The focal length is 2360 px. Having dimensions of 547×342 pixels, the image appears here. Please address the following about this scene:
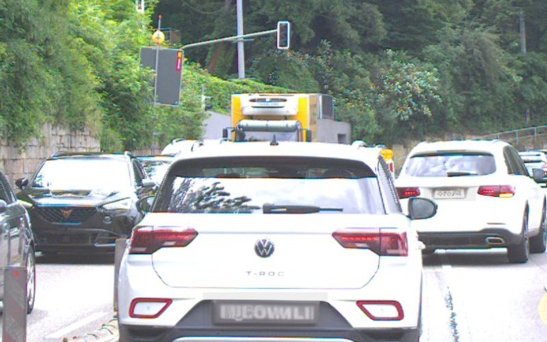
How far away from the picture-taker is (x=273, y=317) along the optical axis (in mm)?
12860

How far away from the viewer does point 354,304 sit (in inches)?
500

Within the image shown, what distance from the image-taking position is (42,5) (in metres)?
45.8

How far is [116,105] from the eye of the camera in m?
55.7

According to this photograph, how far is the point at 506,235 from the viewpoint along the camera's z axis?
30217 mm

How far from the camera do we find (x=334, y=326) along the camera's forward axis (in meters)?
12.8

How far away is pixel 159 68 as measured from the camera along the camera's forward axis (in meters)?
66.9

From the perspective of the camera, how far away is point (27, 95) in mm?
45593

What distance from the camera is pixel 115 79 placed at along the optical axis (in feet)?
186
